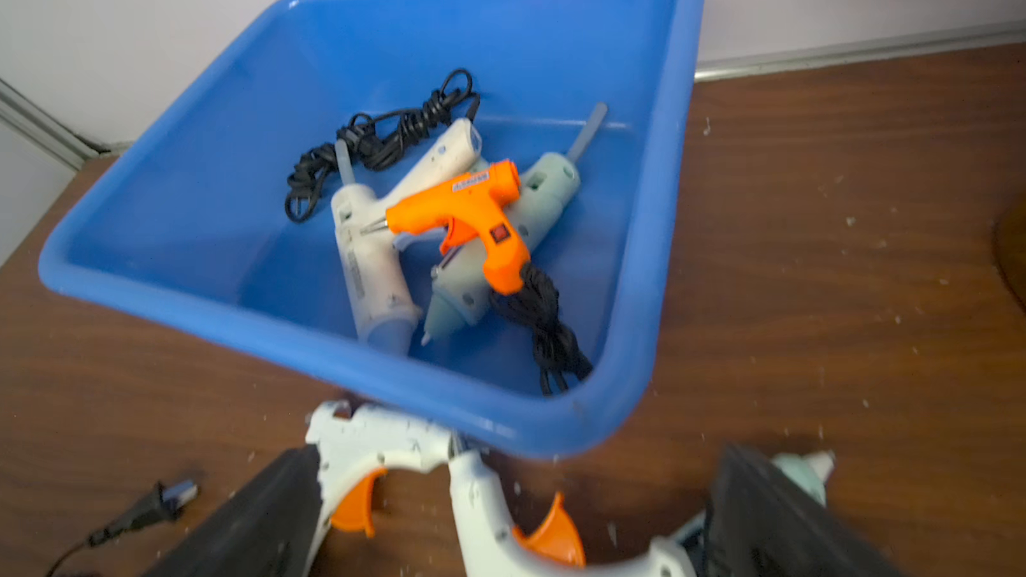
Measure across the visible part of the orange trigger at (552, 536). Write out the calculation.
Actual size ~ 2.8 cm
Endpoints: (525, 548), (576, 527)
Apparent size = sqrt((576 - 525)**2 + (548 - 527)**2) = 55 px
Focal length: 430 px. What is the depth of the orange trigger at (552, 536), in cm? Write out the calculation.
Depth = focal length * actual size / apparent size = 430 * 2.8 / 55 = 21.9 cm
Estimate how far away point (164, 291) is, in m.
0.237
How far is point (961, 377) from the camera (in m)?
0.237
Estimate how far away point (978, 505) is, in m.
0.208
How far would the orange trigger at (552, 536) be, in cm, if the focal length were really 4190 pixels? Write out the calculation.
Depth = focal length * actual size / apparent size = 4190 * 2.8 / 55 = 213.3 cm
